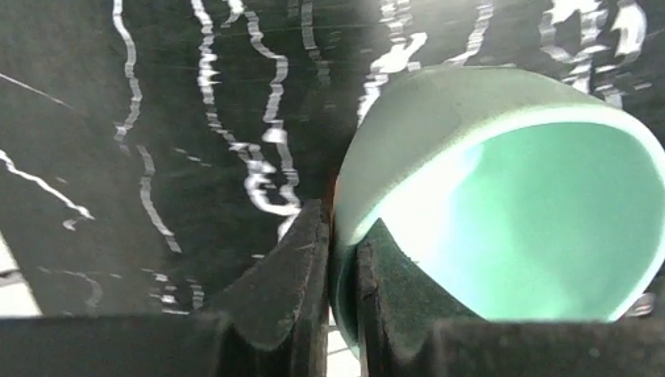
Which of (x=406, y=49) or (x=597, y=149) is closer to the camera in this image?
(x=597, y=149)

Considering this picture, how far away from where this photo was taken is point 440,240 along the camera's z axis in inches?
6.98

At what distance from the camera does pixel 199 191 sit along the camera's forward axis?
0.24m

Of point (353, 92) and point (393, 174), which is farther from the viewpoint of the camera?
point (353, 92)

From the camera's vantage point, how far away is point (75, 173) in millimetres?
218

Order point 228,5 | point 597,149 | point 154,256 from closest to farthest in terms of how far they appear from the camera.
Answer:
point 597,149, point 228,5, point 154,256

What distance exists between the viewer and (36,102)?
7.81 inches

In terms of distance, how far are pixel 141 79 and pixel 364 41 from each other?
0.08m

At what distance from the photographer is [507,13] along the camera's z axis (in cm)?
22.9

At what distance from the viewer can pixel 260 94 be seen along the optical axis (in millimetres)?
219

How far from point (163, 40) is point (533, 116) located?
140mm

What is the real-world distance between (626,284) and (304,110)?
13.1cm

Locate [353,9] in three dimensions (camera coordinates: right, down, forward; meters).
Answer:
(0.008, -0.067, 0.210)

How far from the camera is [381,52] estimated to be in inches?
8.80

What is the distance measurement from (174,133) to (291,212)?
65 mm

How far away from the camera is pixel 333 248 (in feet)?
0.39

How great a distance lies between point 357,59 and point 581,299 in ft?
0.39

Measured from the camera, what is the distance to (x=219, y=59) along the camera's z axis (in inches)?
8.17

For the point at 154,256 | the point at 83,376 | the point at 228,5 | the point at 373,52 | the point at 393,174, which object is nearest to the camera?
the point at 83,376

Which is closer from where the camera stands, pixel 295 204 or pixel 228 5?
pixel 228 5

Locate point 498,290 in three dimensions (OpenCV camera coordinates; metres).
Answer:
(0.051, 0.031, 0.177)

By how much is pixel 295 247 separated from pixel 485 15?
0.16 m

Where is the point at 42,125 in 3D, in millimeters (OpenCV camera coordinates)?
(-103, -22, 204)
